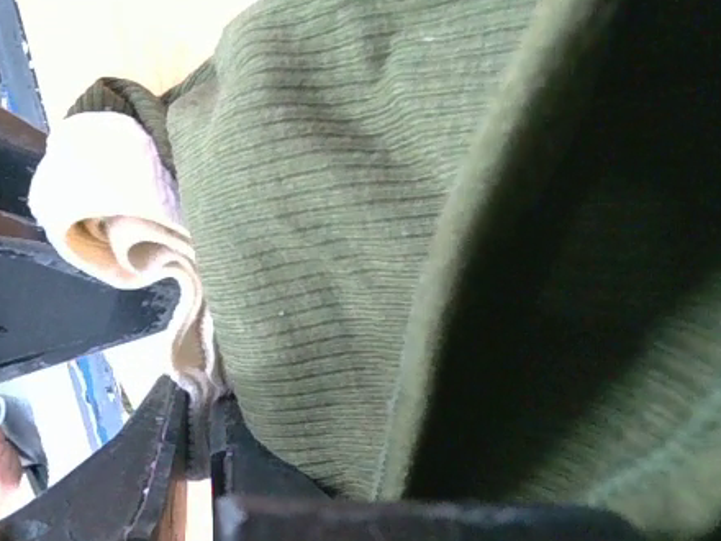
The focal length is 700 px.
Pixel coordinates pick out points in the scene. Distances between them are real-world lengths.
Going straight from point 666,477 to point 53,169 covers 0.099m.
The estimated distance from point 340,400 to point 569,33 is 0.054m.
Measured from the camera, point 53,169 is 0.114m away.
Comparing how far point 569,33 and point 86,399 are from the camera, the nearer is point 569,33.
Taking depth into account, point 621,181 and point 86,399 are 0.346m apart.
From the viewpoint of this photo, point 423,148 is 0.079m away.
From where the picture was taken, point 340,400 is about 0.096m away.
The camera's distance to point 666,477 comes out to 0.066m.
